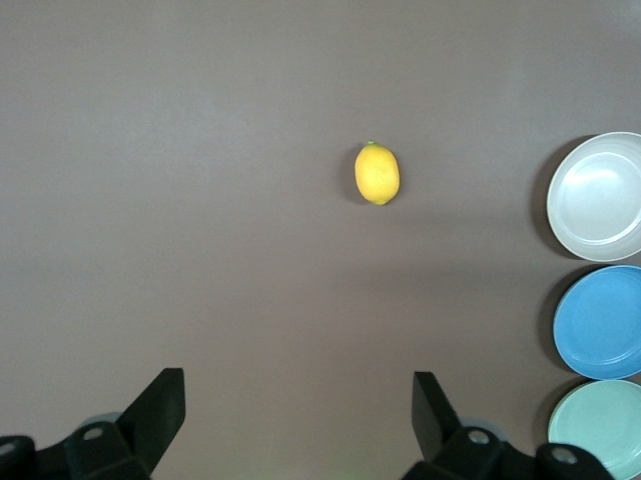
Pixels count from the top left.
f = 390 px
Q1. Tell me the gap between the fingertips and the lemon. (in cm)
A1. 42.1 centimeters

